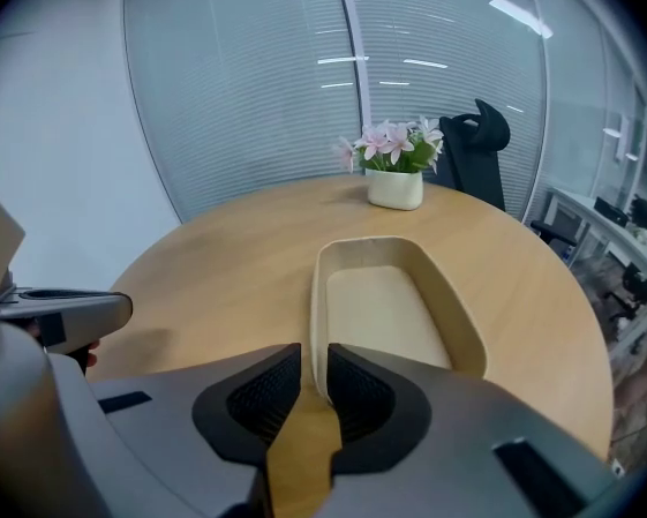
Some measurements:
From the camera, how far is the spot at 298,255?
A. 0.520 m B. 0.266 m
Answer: B. 0.266 m
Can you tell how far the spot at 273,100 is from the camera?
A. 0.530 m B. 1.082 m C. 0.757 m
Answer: A. 0.530 m
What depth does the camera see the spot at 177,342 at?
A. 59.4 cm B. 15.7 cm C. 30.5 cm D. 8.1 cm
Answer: B. 15.7 cm
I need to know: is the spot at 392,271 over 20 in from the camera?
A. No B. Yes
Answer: A. No
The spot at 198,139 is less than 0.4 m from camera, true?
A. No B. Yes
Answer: A. No
